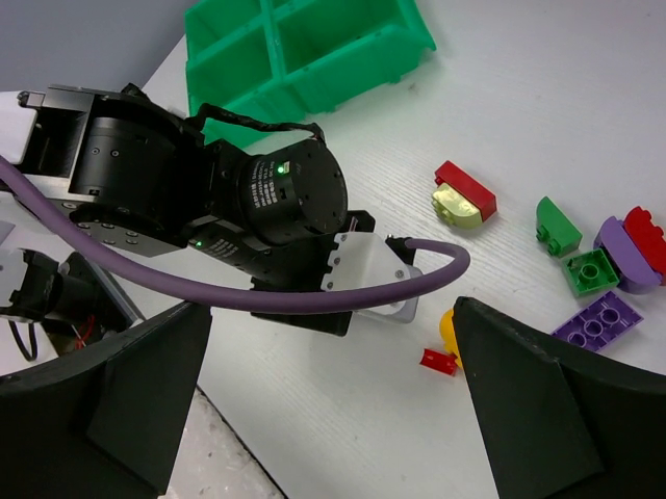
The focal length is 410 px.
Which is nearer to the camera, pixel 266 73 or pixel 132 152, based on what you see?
pixel 132 152

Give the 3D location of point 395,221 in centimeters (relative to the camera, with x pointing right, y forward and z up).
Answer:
(7.2, 44.8, 2.8)

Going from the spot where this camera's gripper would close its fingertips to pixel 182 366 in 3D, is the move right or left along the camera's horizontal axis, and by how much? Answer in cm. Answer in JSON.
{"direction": "left", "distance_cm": 4.5}

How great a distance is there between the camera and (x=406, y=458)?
36.5 cm

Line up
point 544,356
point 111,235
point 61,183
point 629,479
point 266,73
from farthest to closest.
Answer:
point 266,73 > point 111,235 > point 61,183 > point 544,356 > point 629,479

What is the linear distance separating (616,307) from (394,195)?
23.2 centimetres

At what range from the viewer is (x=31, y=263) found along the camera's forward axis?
489 mm

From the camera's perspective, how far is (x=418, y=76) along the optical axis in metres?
0.503

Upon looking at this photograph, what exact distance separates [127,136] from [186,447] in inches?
14.87

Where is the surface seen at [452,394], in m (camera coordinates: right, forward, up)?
(0.110, 0.368, -0.132)

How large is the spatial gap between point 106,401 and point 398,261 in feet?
0.737

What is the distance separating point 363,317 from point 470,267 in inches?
4.65

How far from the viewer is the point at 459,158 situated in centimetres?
44.3

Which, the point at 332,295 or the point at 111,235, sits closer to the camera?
the point at 332,295

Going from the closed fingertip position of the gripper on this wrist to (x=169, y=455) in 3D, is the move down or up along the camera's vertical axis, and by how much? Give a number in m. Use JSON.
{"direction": "down", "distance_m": 0.038}

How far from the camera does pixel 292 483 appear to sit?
397 millimetres

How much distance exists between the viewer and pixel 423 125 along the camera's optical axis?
47.6 centimetres

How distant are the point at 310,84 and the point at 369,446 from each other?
400 mm

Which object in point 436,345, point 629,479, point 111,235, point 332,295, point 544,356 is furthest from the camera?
point 436,345

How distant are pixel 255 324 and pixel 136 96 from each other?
305mm

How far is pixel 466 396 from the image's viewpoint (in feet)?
1.189

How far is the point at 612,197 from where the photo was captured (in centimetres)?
37.0

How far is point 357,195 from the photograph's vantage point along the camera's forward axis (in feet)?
1.575

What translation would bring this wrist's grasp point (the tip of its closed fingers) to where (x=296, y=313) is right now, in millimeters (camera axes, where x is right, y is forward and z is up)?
(-11, -17, 0)

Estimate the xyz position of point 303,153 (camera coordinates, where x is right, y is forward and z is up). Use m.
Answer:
(-0.014, 0.225, 0.052)

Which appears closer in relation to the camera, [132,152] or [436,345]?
[132,152]

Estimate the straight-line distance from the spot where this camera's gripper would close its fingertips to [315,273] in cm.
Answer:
17.4
